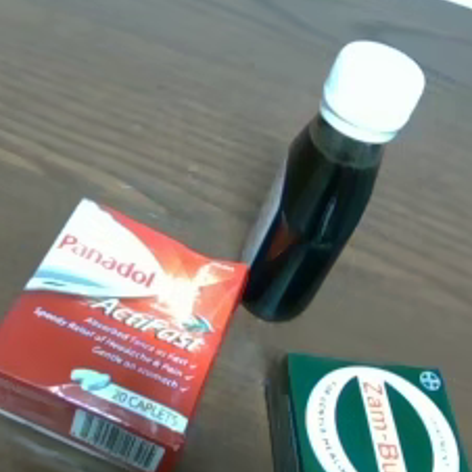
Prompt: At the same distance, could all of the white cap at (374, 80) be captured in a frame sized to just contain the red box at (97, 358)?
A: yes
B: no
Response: A

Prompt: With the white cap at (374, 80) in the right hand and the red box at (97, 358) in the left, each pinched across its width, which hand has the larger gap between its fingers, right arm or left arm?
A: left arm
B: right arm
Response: A

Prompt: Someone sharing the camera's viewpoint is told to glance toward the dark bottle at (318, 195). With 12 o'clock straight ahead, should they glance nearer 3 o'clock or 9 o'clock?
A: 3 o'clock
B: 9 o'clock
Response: A

